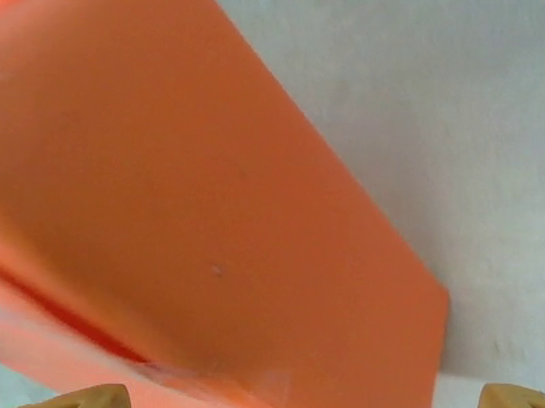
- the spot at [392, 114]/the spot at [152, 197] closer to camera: spot at [152, 197]
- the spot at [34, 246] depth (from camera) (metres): 0.08
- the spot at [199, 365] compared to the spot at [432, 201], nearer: spot at [199, 365]
